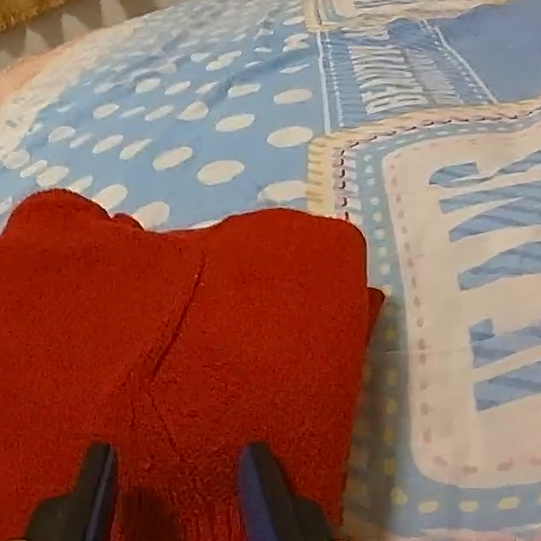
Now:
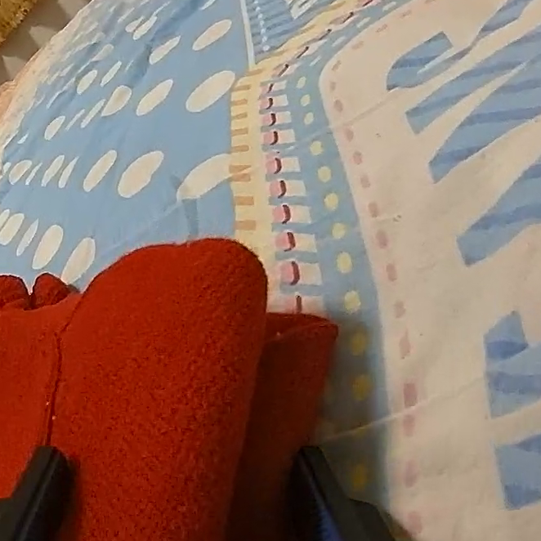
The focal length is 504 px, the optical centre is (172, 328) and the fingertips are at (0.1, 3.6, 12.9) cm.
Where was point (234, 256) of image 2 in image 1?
[355, 237]
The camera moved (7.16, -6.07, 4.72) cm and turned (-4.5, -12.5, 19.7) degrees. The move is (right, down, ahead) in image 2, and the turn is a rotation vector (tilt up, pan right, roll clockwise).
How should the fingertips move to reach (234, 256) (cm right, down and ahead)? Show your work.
Same point in image 1: (355, 237)
Lens distortion: large, but it has little effect on this depth
Without the rotation = (355, 237) rotated by (4.5, 12.5, -19.7) degrees = (440, 100)
Disparity in x = 440 - 234 = 206 px
Pixels from centre = 440 - 172 = 268 px
Depth = (focal length · move right - pixels from centre · move ahead) / disparity = (504 · 7.16 - 268 · 4.72) / 206 = (3608.64 - 1264.96) / 206 = 2343.68 / 206 = 11.4 cm
Right of the camera = (x - centre x) · depth / focal length = (234 - 172) · 11.4 / 504 = 1.4 cm
Down from the camera = (y - centre y) · depth / focal length = (256 - 328) · 11.4 / 504 = -1.6 cm
From the fingertips = (right, down, depth) - fingertips = (1.4, -1.6, 11.4) - (0.1, 3.6, 12.9) = (1.3, -5.2, -1.5) cm
Between the fingers? no
